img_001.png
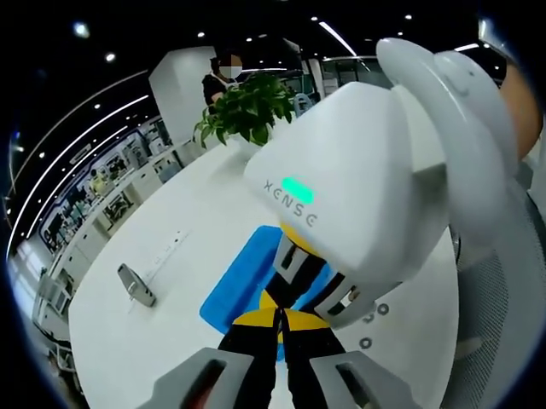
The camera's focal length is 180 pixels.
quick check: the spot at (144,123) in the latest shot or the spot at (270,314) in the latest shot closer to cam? The spot at (270,314) in the latest shot
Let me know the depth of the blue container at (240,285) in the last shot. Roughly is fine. Roughly 244 mm
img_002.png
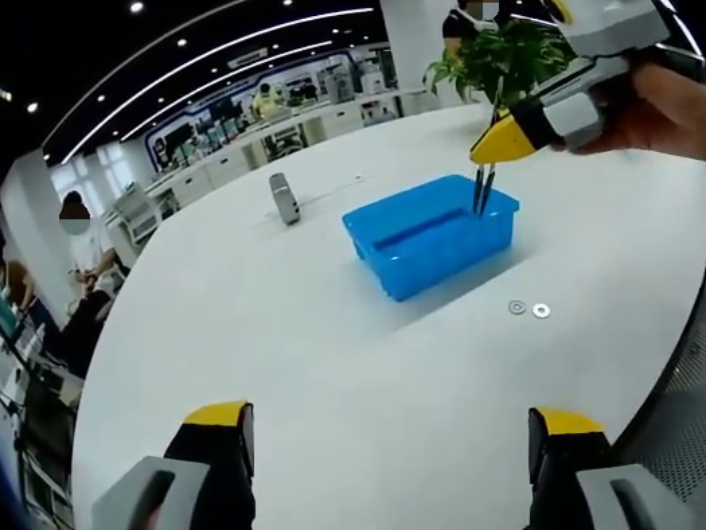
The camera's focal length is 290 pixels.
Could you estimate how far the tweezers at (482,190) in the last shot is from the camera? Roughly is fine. Roughly 201 mm
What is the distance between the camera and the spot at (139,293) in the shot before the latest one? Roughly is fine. Roughly 237 mm
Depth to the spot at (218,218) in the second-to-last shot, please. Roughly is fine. Roughly 421 mm
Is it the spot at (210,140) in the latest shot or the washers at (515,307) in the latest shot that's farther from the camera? The spot at (210,140) in the latest shot
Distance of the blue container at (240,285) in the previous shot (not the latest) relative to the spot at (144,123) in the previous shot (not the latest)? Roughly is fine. Roughly 5302 mm
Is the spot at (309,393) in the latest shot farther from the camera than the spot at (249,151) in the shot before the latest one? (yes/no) No
